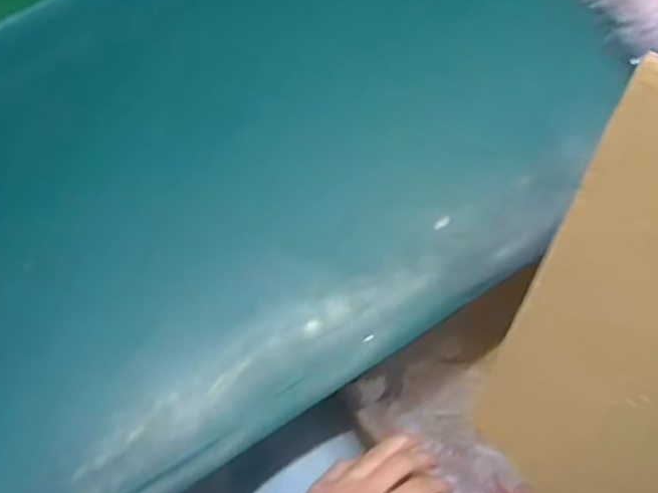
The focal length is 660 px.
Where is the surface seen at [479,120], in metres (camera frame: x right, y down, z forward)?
(0.127, -0.106, 0.576)

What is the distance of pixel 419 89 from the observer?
567 millimetres

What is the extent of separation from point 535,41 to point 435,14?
0.278ft

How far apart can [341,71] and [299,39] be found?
0.140 ft

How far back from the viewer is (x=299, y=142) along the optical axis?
55.1 cm

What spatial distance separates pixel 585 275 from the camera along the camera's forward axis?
1.208ft

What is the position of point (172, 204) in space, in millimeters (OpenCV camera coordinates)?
(-123, -32, 518)

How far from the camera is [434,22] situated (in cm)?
55.2

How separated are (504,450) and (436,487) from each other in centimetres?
9.5

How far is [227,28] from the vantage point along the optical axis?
0.51m

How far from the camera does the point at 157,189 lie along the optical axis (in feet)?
1.69

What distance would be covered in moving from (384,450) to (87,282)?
0.28 m

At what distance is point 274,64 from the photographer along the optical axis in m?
0.53

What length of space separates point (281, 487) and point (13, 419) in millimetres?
243

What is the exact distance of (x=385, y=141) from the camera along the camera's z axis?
1.879ft

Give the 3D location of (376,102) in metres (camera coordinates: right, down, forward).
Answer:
(0.039, -0.118, 0.564)

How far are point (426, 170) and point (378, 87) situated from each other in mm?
82

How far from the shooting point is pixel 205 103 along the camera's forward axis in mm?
516
